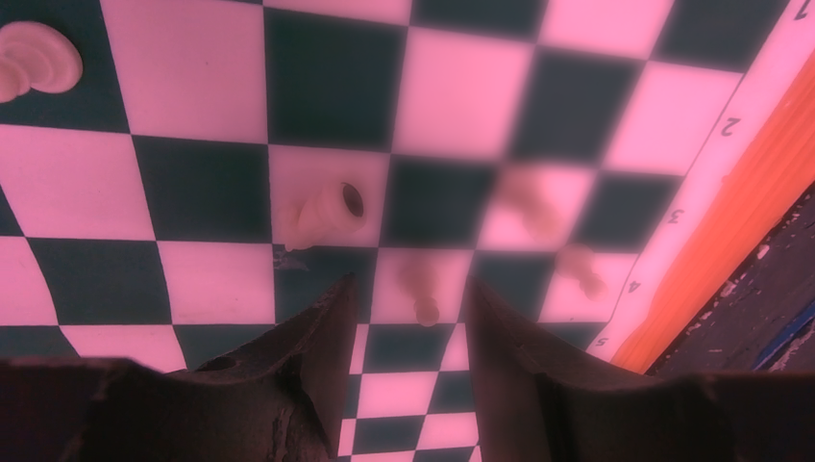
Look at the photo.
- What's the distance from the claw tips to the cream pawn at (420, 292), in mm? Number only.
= 9
